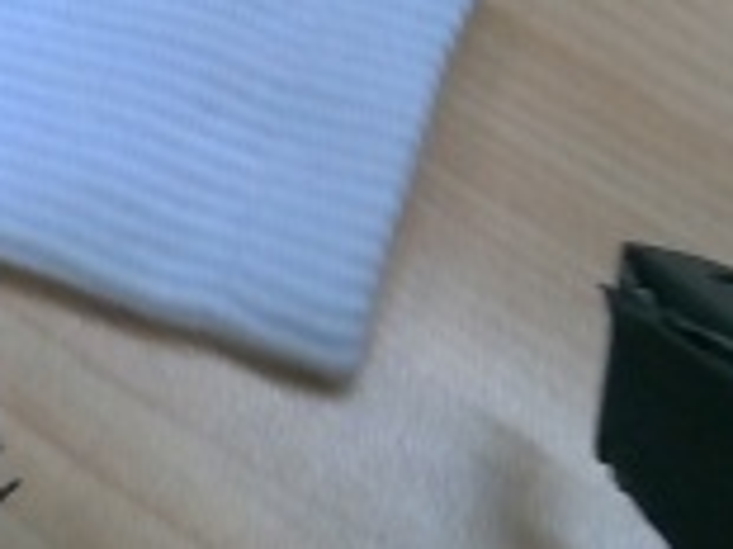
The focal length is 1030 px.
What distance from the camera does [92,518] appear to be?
134mm

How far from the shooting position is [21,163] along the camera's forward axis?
143 millimetres

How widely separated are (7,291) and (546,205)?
0.259ft

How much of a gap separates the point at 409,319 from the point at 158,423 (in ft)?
0.123

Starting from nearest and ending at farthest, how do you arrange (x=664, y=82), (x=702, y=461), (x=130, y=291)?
(x=702, y=461) < (x=130, y=291) < (x=664, y=82)

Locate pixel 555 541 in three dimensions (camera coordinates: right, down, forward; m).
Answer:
(0.023, 0.034, 0.135)

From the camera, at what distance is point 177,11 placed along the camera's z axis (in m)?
0.156

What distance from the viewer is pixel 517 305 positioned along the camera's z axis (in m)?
0.147

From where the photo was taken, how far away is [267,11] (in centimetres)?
15.9

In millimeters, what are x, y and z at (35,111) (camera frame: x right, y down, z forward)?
(-49, -24, 146)

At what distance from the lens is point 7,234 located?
14.1 centimetres

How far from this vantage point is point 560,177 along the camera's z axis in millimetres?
155

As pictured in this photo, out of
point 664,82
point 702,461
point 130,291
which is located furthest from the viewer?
point 664,82

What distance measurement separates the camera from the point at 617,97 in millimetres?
160

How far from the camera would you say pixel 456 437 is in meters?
0.140

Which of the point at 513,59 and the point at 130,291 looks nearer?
the point at 130,291

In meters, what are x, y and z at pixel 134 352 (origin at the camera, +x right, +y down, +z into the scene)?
(-0.033, 0.011, 0.142)

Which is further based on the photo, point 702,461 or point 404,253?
point 404,253

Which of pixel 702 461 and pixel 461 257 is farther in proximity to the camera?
pixel 461 257

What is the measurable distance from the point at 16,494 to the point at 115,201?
43 millimetres

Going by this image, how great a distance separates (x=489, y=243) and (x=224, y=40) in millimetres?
51

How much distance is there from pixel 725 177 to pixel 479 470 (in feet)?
0.185
